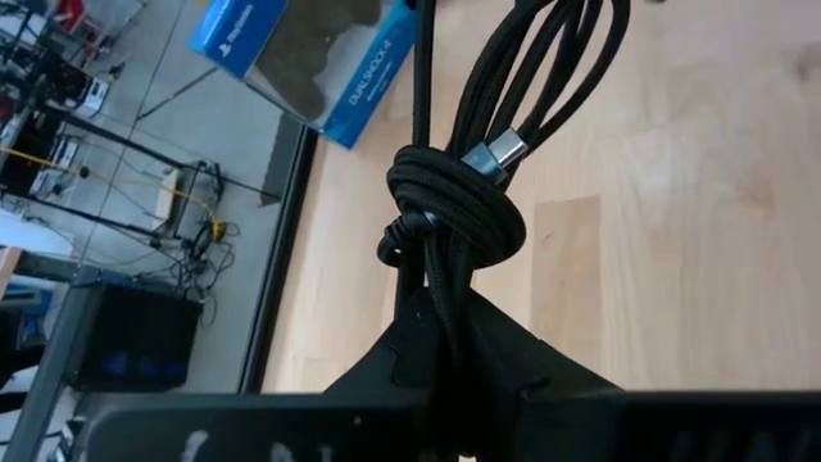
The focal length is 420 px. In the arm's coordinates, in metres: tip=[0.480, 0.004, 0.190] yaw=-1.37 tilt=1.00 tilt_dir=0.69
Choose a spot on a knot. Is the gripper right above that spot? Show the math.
Knot: at (445, 198)
Going straight down, the gripper lands at: (623, 388)
Offset right in the picture ≈ 0.012 m (measured parallel to the ground, though from here the point appears left of the landing spot)
Offset up in the picture ≈ 0.019 m
Picture right, in the arm's axes = (cos(yaw), sin(yaw)) = (cos(-1.37), sin(-1.37)) = (0.199, -0.980)
Picture up, in the arm's axes = (-sin(yaw), cos(yaw)) = (0.980, 0.199)
Move = offset right × picture right + offset up × picture up = 0.012 × (0.199, -0.980) + 0.019 × (0.980, 0.199) = (0.021, -0.008) m
New position = tip + move = (0.480, 0.004) + (0.021, -0.008) = (0.501, -0.004) m
Length of the move = √(0.021² + (-0.008)²) = 0.022 m
Lined up (within 0.02 m)? 0.022 ≥ 0.02, so no
